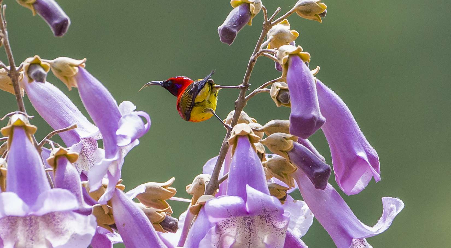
Tell me the width of the flower stem at (239, 105) in the real world.
=> Roughly 0.4 centimeters.
What's the real length of the drooping flower at (110, 128), longest dimension?
=> It comes to about 5.6 centimeters.
How long do you think the dark purple flower tube at (346, 144) is?
=> Looks like 5.5 centimeters.
